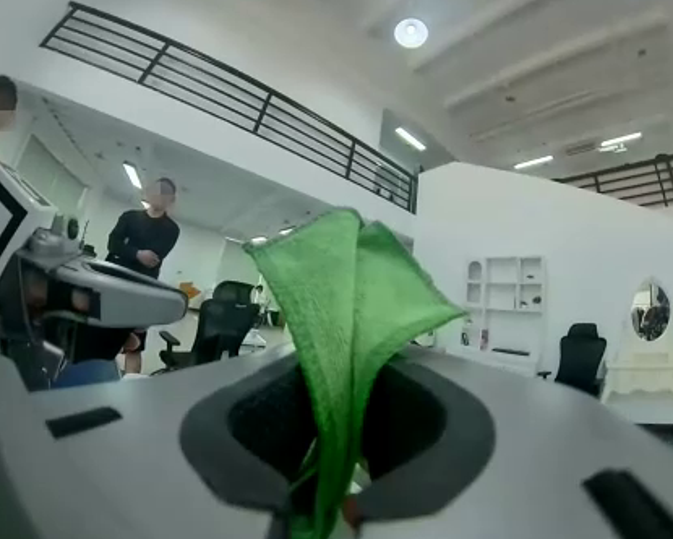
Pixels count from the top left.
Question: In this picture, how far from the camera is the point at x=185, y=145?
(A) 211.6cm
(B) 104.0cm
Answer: (A)

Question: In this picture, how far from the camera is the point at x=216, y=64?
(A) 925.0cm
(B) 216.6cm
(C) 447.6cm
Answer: (B)

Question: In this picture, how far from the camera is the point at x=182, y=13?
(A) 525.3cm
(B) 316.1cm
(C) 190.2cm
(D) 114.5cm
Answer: (C)

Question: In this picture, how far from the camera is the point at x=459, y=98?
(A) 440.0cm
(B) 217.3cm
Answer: (A)

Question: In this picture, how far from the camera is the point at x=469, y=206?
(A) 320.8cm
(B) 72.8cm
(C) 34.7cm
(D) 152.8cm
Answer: (A)

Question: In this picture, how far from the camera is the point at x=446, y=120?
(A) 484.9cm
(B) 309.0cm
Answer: (A)

